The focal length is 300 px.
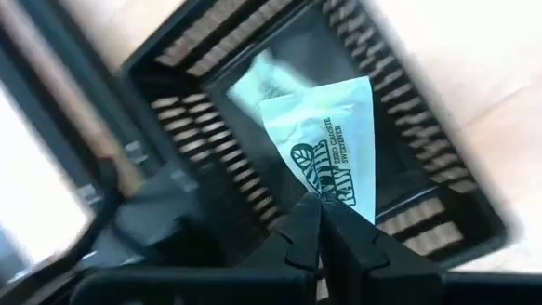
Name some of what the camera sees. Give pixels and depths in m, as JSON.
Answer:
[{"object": "black bin", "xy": [212, 103], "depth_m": 0.195}]

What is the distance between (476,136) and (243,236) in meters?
0.135

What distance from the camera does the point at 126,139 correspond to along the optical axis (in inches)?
8.06

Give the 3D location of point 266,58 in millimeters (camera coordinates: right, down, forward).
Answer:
(-3, -56, 177)

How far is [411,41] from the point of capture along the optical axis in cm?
15.9

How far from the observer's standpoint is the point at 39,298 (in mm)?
108

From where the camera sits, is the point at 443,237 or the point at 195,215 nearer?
the point at 443,237

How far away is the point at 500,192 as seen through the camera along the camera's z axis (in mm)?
158

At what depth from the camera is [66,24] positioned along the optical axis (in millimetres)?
213

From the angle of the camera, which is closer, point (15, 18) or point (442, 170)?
point (442, 170)

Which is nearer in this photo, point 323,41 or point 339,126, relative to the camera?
point 339,126

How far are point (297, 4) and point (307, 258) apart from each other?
0.489ft

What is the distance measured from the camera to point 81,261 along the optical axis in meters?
0.139

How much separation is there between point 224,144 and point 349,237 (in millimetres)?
126

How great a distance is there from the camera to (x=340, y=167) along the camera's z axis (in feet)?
0.369

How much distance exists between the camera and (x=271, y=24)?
0.570ft

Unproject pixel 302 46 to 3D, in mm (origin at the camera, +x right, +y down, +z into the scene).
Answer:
(18, -61, 173)

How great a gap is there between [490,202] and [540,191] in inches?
2.75
